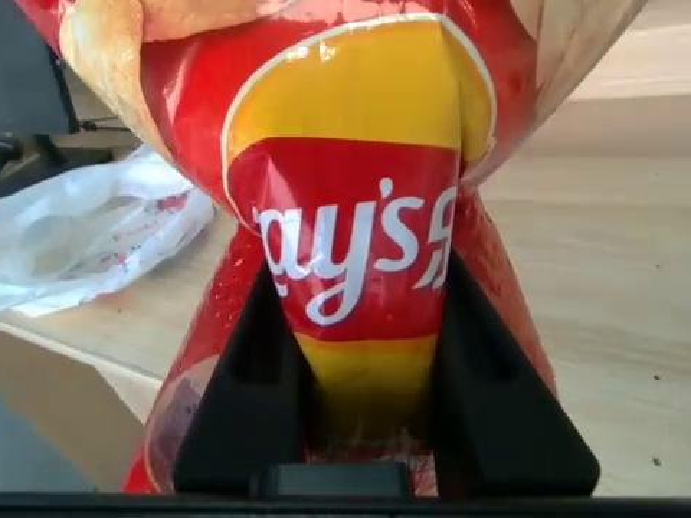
Is the distance from the camera to the bench @ [644, 288] greater than the distance to the spot at [10, 323]?
[A] Yes
[B] No
-> [B] No
Who's closer to the camera, the spot at [599, 229] or the shopping bag @ [81, 236]?
[A] the spot at [599, 229]
[B] the shopping bag @ [81, 236]
-> [A] the spot at [599, 229]
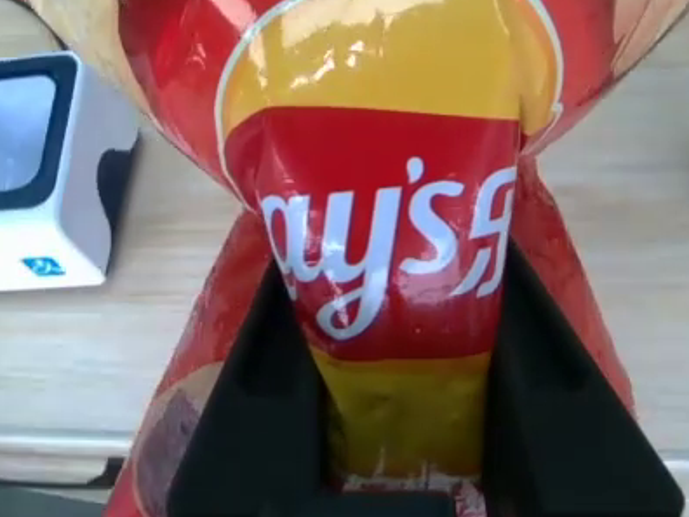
Is the distance from the camera to the spot at [181, 225] greater than the distance to the spot at [14, 13]?
[A] Yes
[B] No
-> [B] No
